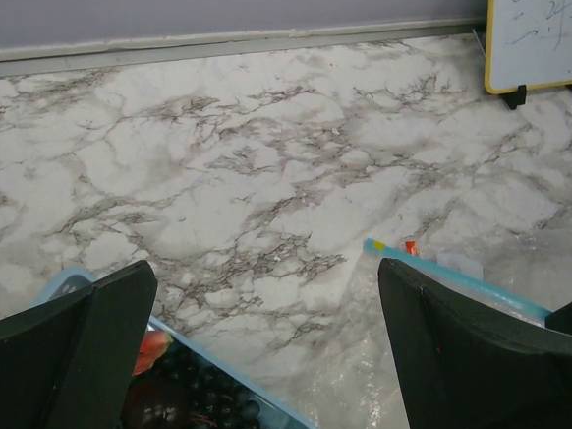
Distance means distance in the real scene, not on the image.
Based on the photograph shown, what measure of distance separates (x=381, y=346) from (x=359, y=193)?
204mm

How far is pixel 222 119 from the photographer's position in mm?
529

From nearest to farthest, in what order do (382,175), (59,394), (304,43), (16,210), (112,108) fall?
(59,394) < (16,210) < (112,108) < (382,175) < (304,43)

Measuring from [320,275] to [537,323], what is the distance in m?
0.241

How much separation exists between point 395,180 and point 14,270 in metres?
0.492

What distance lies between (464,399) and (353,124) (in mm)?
518

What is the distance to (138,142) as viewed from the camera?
0.496 metres

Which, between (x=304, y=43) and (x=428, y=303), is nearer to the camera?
(x=428, y=303)

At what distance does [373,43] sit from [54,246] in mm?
544

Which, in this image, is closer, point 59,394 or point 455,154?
point 59,394

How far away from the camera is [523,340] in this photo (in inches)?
2.77

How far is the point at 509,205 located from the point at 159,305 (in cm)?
51.7

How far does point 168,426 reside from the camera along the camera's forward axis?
338 millimetres

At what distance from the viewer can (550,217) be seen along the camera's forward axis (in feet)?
1.928

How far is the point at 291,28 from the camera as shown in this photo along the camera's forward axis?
600 mm

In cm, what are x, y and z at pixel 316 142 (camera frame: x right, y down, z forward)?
(4.4, -10.2, 54.7)

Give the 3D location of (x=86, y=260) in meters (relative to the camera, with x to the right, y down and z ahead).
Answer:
(-0.231, 0.053, 0.443)

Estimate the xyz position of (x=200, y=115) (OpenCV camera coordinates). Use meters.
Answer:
(-0.116, -0.134, 0.524)

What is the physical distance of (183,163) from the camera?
500mm

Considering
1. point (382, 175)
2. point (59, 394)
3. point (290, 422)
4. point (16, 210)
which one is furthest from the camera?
point (382, 175)

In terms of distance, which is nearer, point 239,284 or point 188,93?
point 239,284

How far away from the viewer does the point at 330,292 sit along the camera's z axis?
1.599 feet

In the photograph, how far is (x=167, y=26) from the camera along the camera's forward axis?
542mm
